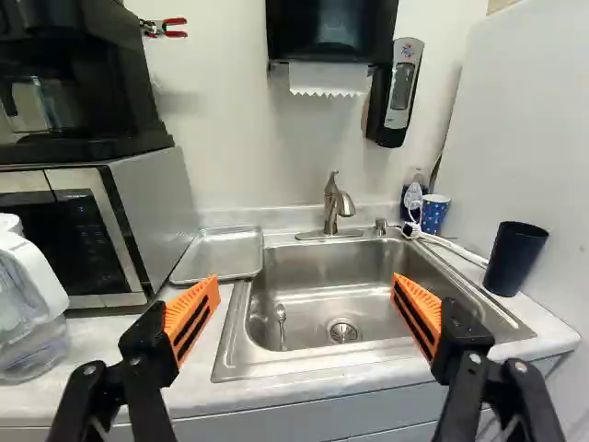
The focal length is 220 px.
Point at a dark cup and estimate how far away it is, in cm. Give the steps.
Location: (515, 261)
Edge pixels: (504, 296), (525, 224)
Apparent span = √((525 − 504)² + (296 − 224)²) = 75 px
True span ≈ 18.0 cm
Distance from the camera = focal length × true span ÷ apparent span = 220 × 18.0 ÷ 75 = 52.8 cm
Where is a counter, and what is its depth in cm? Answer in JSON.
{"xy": [97, 337], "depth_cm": 43.0}
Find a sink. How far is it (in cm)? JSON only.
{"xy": [317, 298], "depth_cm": 80.7}
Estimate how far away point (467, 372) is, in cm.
9.7
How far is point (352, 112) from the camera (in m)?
0.760
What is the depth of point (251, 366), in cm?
38.0
